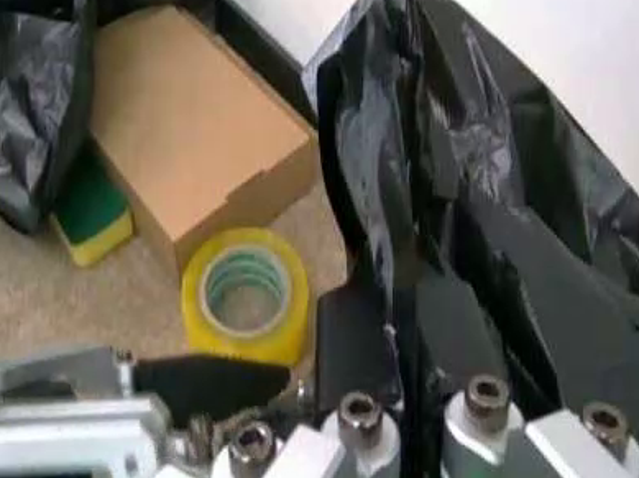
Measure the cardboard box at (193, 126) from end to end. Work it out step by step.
Actual size ~ 27.3 cm
Opposite edges: (130, 17), (250, 224)
Apparent size = sqrt((250 - 130)**2 + (224 - 17)**2) = 239 px
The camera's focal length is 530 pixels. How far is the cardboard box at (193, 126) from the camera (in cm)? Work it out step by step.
Depth = focal length * actual size / apparent size = 530 * 27.3 / 239 = 60.5 cm
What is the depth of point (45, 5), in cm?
59.8
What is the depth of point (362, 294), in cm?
12.2
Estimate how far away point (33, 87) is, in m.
0.525
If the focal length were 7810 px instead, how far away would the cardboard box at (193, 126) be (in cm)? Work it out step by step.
Depth = focal length * actual size / apparent size = 7810 * 27.3 / 239 = 892.1 cm
